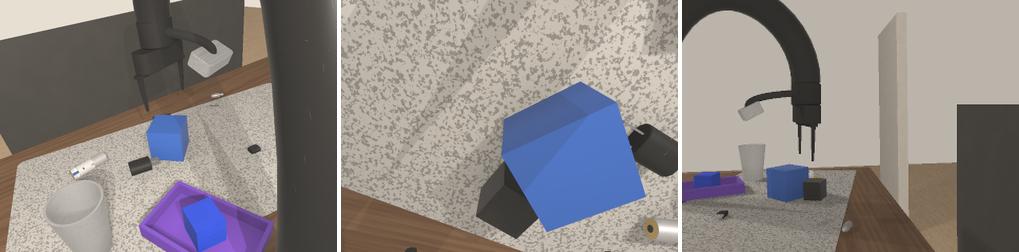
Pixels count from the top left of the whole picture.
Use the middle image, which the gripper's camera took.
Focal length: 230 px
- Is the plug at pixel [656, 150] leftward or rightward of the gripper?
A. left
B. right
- B
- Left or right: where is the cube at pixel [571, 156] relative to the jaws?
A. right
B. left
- A
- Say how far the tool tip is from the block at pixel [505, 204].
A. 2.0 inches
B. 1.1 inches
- A
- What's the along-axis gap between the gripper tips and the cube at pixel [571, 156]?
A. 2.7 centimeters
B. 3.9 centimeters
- A
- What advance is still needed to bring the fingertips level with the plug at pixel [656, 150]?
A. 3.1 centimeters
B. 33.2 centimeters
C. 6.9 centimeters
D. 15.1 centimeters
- C
